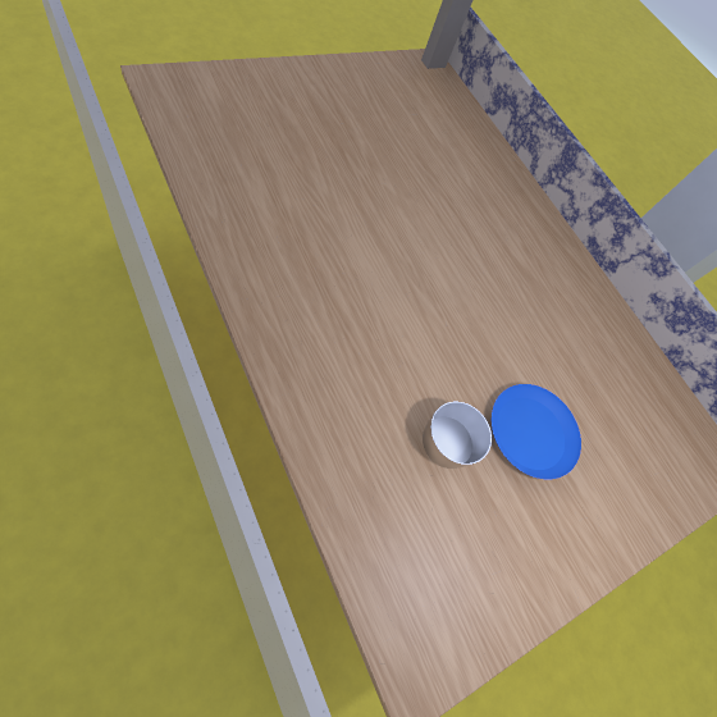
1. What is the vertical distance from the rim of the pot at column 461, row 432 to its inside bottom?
3.0 inches
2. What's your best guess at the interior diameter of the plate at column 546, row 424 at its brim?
9.6 inches
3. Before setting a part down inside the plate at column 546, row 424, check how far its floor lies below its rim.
1.0 inches
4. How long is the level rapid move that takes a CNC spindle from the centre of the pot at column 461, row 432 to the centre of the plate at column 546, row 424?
9.2 inches
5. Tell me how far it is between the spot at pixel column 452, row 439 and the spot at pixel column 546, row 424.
10.7 inches
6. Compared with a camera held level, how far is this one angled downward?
60°
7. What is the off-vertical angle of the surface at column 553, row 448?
90°
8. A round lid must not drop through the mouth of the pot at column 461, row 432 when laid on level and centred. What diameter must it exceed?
5.6 inches
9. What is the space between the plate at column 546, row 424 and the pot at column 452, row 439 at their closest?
1.6 inches
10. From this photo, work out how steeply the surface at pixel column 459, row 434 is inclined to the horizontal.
0°
